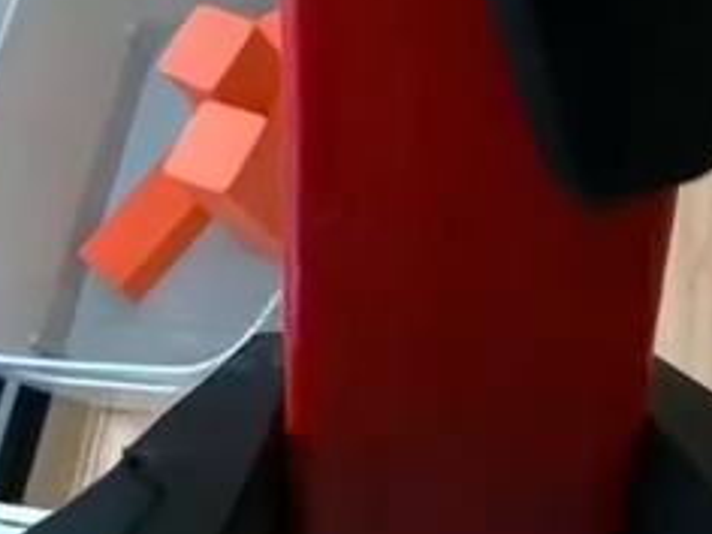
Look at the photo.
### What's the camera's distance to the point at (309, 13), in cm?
The point at (309, 13) sits about 6.8 centimeters away.

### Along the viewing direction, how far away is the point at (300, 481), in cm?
Approximately 8.4 centimeters.

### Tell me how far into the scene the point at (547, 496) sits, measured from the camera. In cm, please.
8.4 centimeters, roughly.

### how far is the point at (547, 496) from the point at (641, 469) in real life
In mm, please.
Close to 8 millimeters.

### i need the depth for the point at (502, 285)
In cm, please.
It's roughly 7.7 centimeters from the lens.

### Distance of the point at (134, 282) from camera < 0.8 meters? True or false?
True

